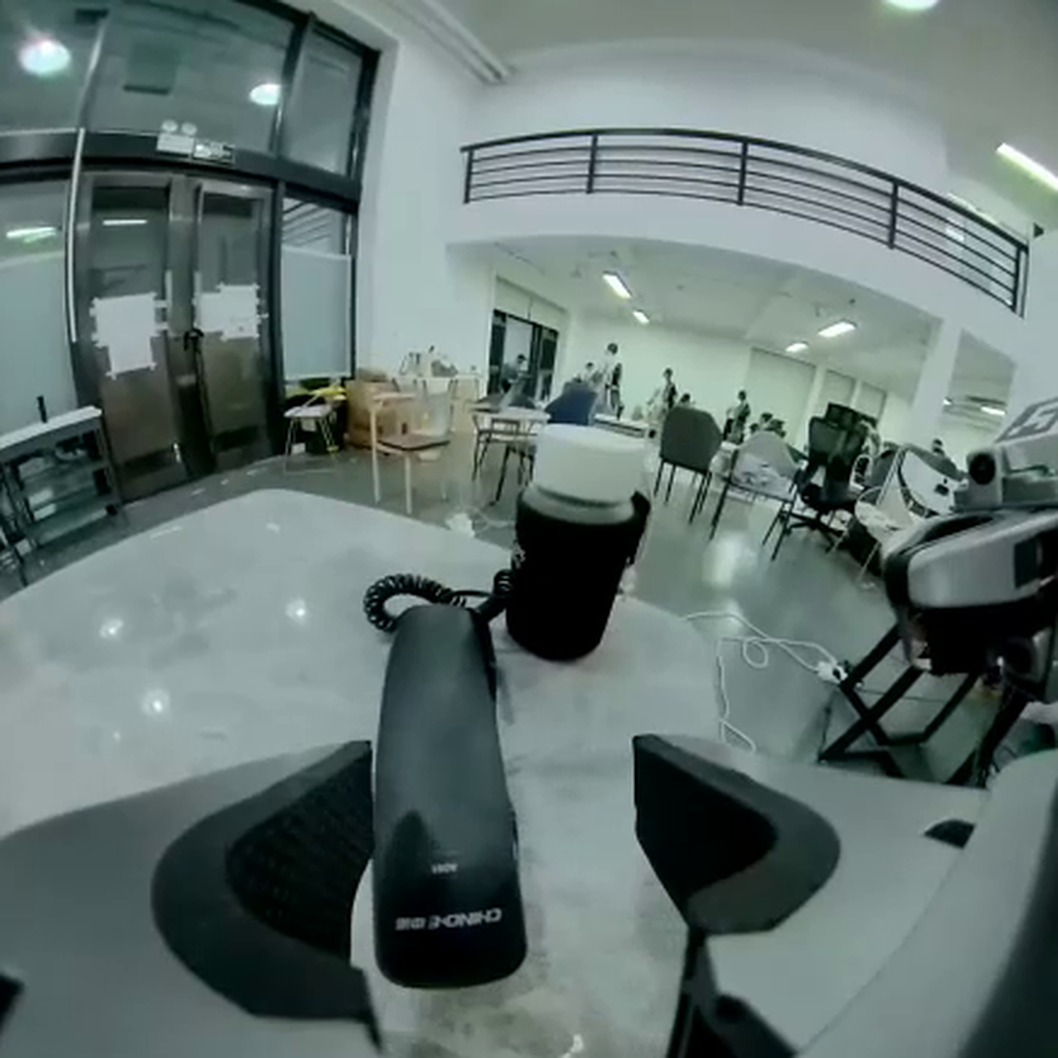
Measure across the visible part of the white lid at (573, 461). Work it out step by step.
Actual span ≈ 6.7 cm
Edges: (537, 454), (639, 474)
Span in pixels = √((639 − 537)² + (474 − 454)²) = 104 px
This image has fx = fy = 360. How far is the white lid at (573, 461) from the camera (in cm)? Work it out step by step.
Depth = focal length × actual span / span in pixels = 360 × 6.7 / 104 = 23.2 cm
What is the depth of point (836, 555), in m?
2.47
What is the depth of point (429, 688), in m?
0.16
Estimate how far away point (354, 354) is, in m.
3.07
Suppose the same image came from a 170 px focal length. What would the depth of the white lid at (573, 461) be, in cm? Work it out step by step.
Depth = focal length × actual span / span in pixels = 170 × 6.7 / 104 = 11.0 cm
